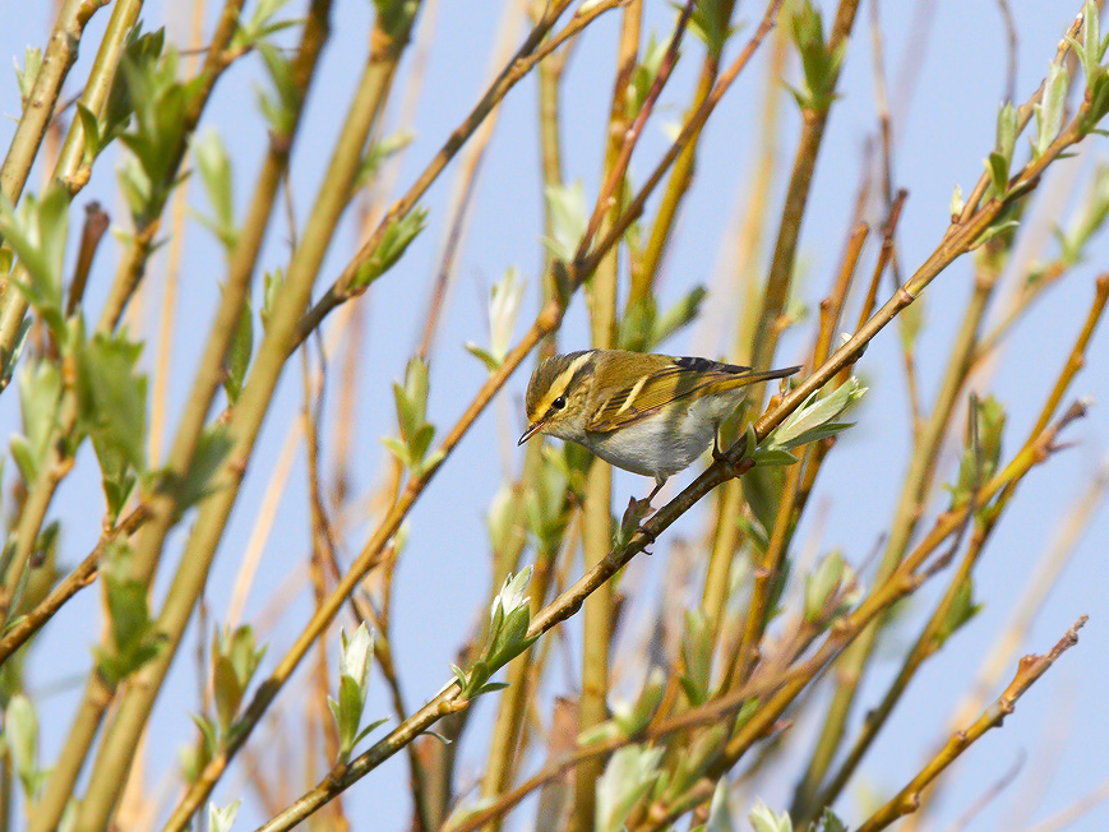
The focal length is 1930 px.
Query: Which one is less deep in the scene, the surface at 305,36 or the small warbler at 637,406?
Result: surface at 305,36
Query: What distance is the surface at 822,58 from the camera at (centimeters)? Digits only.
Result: 52.1
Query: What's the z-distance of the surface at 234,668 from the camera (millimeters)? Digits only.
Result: 411
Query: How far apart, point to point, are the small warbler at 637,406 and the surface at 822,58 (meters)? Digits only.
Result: 0.198
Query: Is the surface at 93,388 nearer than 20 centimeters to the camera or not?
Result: no
